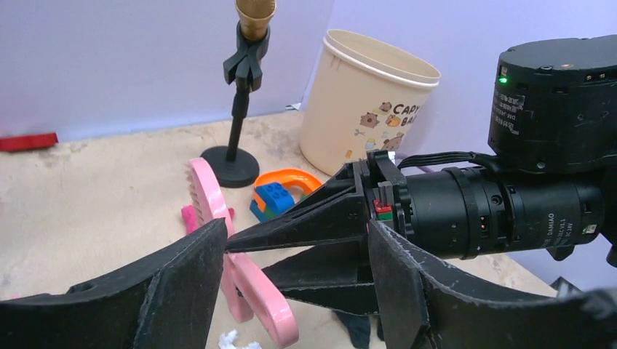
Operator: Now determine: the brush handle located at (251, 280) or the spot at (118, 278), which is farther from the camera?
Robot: The brush handle located at (251, 280) sits farther back.
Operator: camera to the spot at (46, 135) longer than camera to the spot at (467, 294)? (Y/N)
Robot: Y
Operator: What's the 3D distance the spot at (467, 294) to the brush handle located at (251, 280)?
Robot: It's about 10.5 centimeters.
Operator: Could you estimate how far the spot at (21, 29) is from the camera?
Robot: That's 41.1 centimeters.
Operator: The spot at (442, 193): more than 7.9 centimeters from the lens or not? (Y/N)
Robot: Y
